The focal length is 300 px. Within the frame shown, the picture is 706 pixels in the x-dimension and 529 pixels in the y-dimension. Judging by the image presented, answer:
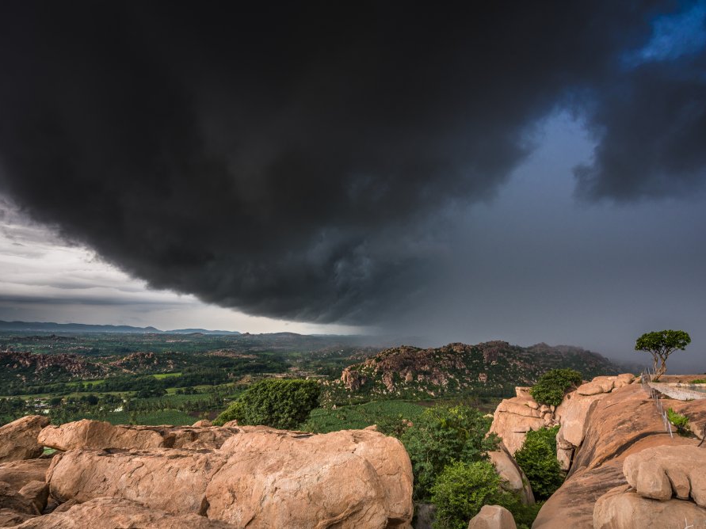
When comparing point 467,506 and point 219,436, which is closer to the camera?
point 467,506

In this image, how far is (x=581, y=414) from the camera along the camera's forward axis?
48.1m

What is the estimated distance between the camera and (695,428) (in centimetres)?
2633

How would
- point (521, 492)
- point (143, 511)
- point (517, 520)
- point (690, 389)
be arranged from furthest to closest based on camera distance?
point (690, 389)
point (521, 492)
point (517, 520)
point (143, 511)

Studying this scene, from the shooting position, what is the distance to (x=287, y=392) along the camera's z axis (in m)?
66.5

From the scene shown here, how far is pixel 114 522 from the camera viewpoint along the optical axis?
9.22 m

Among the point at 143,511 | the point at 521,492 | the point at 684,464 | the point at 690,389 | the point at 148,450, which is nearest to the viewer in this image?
the point at 143,511

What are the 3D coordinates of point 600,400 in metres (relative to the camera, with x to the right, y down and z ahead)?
(35.89, 20.13, 45.85)

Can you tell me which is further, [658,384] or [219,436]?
[658,384]

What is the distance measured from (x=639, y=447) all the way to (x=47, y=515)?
3803 centimetres

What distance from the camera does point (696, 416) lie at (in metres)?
27.8

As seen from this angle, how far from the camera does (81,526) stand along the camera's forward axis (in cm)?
887

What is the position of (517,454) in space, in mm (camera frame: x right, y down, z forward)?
(23627, 27843, 44873)

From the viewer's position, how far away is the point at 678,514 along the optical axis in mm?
14389

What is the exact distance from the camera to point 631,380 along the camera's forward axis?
5542cm

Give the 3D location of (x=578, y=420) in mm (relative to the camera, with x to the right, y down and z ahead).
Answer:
(34191, 24230, 47848)

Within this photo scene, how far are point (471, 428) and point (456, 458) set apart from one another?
15.0ft

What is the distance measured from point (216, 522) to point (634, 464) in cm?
2025

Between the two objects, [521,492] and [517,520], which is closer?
[517,520]

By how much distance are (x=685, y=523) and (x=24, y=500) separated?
3167cm

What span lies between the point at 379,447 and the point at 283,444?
6.50m

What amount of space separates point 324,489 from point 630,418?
112 ft

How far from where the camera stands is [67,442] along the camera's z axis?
23875mm
